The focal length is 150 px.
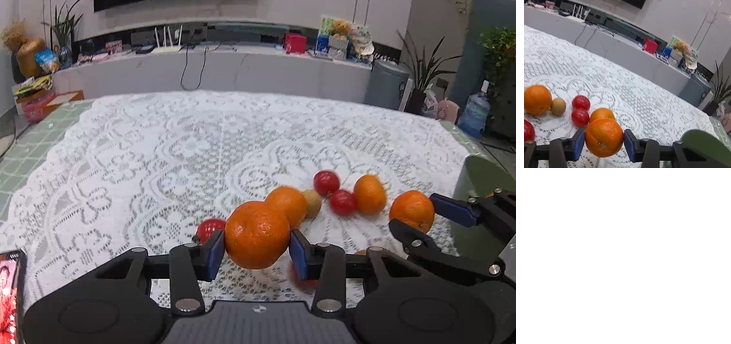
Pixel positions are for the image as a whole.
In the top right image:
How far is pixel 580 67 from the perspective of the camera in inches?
15.35

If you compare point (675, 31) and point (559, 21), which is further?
point (675, 31)

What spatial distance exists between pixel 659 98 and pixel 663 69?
115.2cm

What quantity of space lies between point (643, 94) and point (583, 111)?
0.24 meters

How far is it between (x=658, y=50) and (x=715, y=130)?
4.612 feet

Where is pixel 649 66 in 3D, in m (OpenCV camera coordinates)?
(0.226, -0.184, 1.561)

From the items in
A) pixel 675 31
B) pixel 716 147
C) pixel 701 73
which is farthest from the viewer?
pixel 701 73

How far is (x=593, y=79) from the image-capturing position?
1.213 feet

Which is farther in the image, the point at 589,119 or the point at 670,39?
the point at 670,39

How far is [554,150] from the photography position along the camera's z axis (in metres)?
0.08

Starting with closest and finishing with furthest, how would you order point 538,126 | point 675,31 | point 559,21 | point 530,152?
point 530,152
point 538,126
point 559,21
point 675,31

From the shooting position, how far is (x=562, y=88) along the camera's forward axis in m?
0.29

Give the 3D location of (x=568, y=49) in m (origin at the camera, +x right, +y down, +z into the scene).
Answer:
(-0.186, -0.113, 0.460)

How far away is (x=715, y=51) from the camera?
5.437 feet

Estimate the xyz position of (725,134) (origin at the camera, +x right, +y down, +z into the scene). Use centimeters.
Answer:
(41.1, 19.1, 50.8)

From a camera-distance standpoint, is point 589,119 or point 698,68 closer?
point 589,119

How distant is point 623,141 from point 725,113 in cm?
239.7

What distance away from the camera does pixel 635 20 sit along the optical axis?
63.90 inches

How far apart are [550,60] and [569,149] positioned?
0.33 m

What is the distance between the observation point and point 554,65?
344mm

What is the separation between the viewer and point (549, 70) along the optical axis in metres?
0.31

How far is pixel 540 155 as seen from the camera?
0.08 meters

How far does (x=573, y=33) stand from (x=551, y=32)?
0.28 metres
